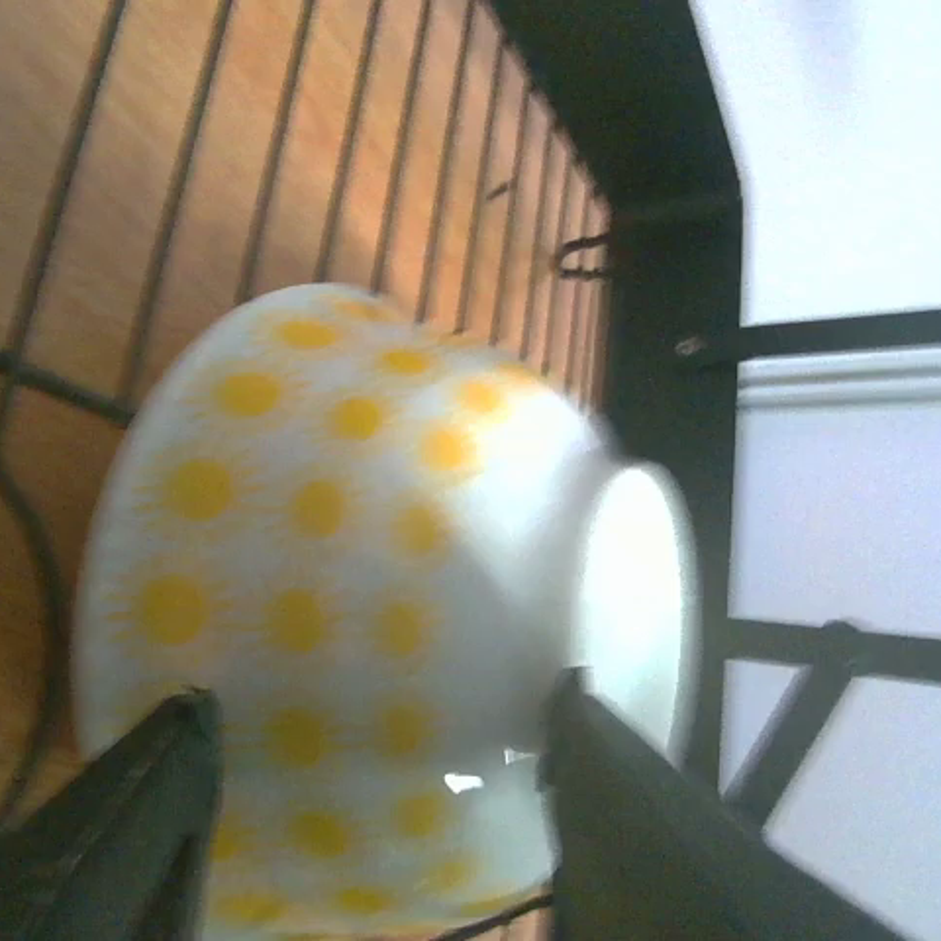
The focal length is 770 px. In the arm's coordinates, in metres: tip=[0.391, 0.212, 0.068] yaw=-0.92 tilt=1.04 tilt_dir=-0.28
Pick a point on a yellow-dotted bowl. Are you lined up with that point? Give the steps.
Yellow-dotted bowl: pixel (344, 569)
Where the gripper would land if lowered straight down: (381, 738)
Gap right in the picture: about -0.003 m
Gap up in the picture: about 0.021 m
Picture right, in the arm's axes = (cos(yaw), sin(yaw)) = (cos(-0.92), sin(-0.92)) = (0.606, -0.796)
Picture up, in the arm's axes = (-sin(yaw), cos(yaw)) = (0.796, 0.606)
Move = gap right * picture right + gap up * picture up = -0.003 * (0.606, -0.796) + 0.021 * (0.796, 0.606) = (0.015, 0.015) m
Target = tip + move = (0.391, 0.212) + (0.015, 0.015) = (0.406, 0.227) m
Length of the move = sqrt(0.015^2 + 0.015^2) = 0.021 m
Lined up (within 0.02 m)? 0.021 >= 0.02, so no
